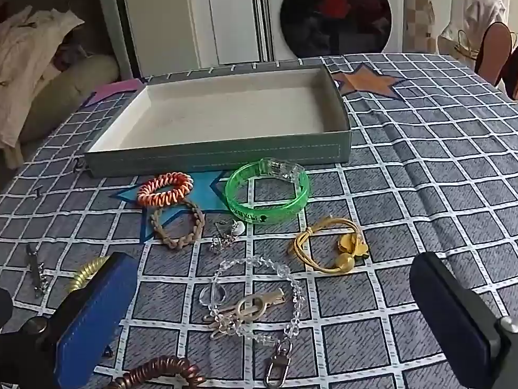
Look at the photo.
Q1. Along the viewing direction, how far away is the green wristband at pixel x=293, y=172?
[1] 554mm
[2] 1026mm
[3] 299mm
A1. 3

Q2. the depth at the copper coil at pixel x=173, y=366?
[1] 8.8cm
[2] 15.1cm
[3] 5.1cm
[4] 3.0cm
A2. 2

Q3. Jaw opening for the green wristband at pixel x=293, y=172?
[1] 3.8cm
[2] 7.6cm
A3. 2

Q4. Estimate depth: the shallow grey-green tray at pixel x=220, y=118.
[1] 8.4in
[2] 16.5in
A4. 2

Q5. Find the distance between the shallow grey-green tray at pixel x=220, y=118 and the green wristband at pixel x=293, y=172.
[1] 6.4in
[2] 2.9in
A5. 1

